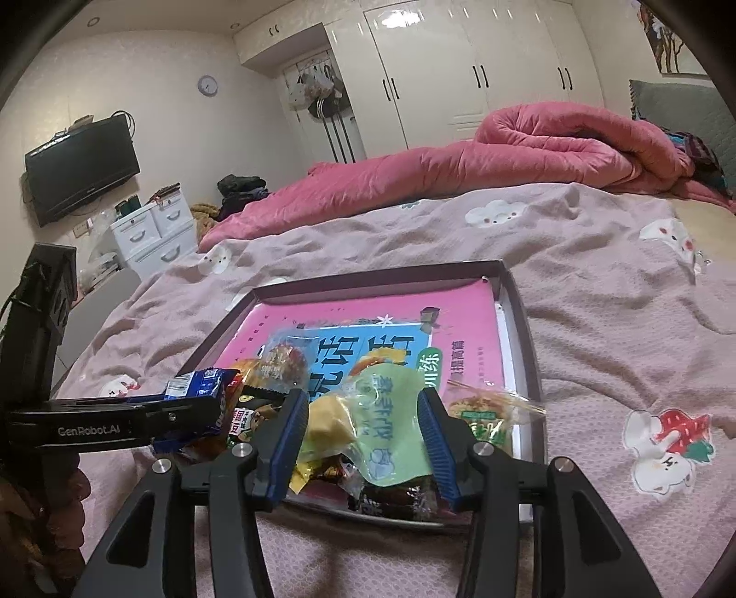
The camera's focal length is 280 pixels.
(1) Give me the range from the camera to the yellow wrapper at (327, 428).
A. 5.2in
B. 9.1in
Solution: A
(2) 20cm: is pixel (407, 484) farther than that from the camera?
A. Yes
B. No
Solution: B
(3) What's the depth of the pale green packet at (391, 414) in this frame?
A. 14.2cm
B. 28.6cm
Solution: A
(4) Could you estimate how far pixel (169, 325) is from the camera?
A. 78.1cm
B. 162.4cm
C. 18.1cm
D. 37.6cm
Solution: D
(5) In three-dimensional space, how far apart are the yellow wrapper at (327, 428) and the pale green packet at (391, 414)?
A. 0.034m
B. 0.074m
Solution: A
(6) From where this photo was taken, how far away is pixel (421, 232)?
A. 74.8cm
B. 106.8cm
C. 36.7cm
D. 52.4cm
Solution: C
